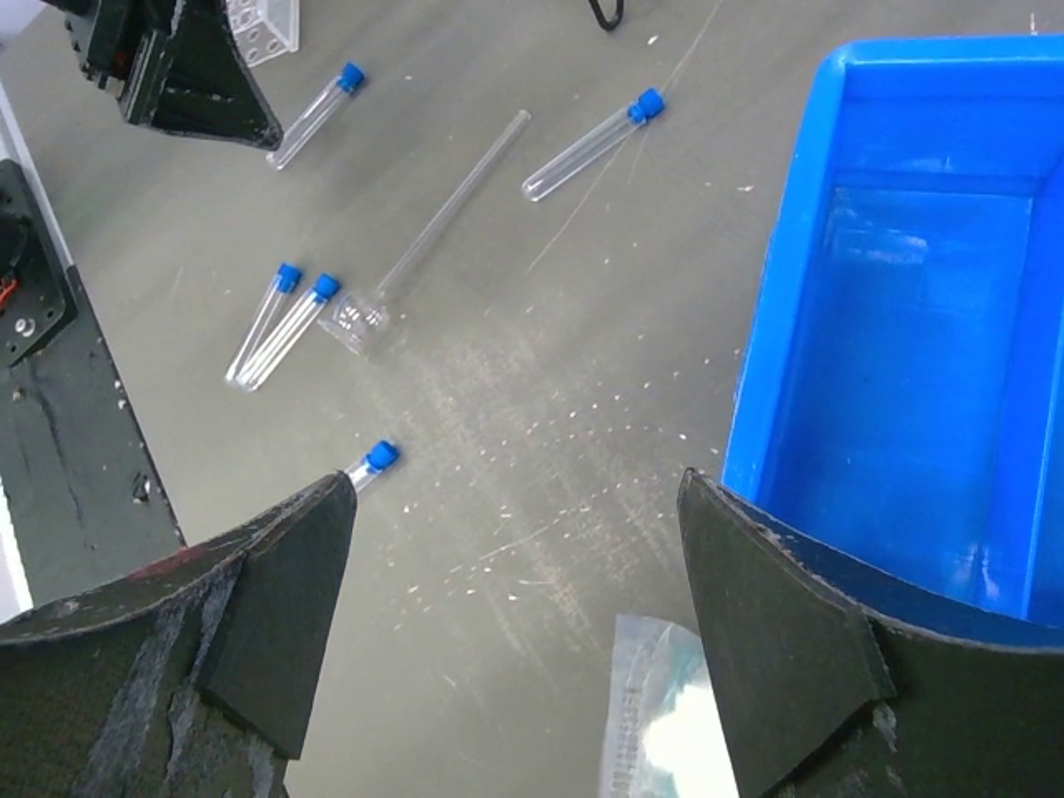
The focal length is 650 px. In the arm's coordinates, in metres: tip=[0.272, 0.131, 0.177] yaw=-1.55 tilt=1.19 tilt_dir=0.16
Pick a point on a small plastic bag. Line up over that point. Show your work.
Small plastic bag: pixel (662, 747)
Where the gripper would land: (636, 548)
Gap right in the picture ~ 0.009 m
Gap up in the picture ~ -0.080 m
Picture right, in the arm's axes = (cos(yaw), sin(yaw)) = (cos(-1.55), sin(-1.55)) = (0.021, -1.000)
Picture up, in the arm's axes = (-sin(yaw), cos(yaw)) = (1.000, 0.021)
Move = gap right * picture right + gap up * picture up = 0.009 * (0.021, -1.000) + (-0.080) * (1.000, 0.021) = (-0.080, -0.011) m
New position = tip + move = (0.272, 0.131) + (-0.080, -0.011) = (0.192, 0.120) m
Distance to move = sqrt((-0.080)**2 + (-0.011)**2) = 0.081 m
Lined up to begin with (within 0.02 m)? 0.081 >= 0.02, so no
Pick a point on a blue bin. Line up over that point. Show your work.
Blue bin: pixel (900, 424)
Where the gripper would land: (636, 548)
Gap right in the picture ~ 0.114 m
Gap up in the picture ~ 0.047 m
Picture right, in the arm's axes = (cos(yaw), sin(yaw)) = (cos(-1.55), sin(-1.55)) = (0.021, -1.000)
Picture up, in the arm's axes = (-sin(yaw), cos(yaw)) = (1.000, 0.021)
Move = gap right * picture right + gap up * picture up = 0.114 * (0.021, -1.000) + 0.047 * (1.000, 0.021) = (0.049, -0.113) m
New position = tip + move = (0.272, 0.131) + (0.049, -0.113) = (0.321, 0.018) m
Distance to move = sqrt(0.049**2 + (-0.113)**2) = 0.123 m
Lined up to begin with (within 0.02 m)? 0.123 >= 0.02, so no
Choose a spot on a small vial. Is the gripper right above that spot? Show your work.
Small vial: pixel (649, 107)
Where the gripper would land: (636, 548)
Gap right in the picture ~ 0.021 m
Gap up in the picture ~ 0.228 m
Picture right, in the arm's axes = (cos(yaw), sin(yaw)) = (cos(-1.55), sin(-1.55)) = (0.021, -1.000)
Picture up, in the arm's axes = (-sin(yaw), cos(yaw)) = (1.000, 0.021)
Move = gap right * picture right + gap up * picture up = 0.021 * (0.021, -1.000) + 0.228 * (1.000, 0.021) = (0.228, -0.016) m
New position = tip + move = (0.272, 0.131) + (0.228, -0.016) = (0.500, 0.115) m
Distance to move = sqrt(0.228**2 + (-0.016)**2) = 0.229 m
Lined up (within 0.02 m)? 0.229 >= 0.02, so no
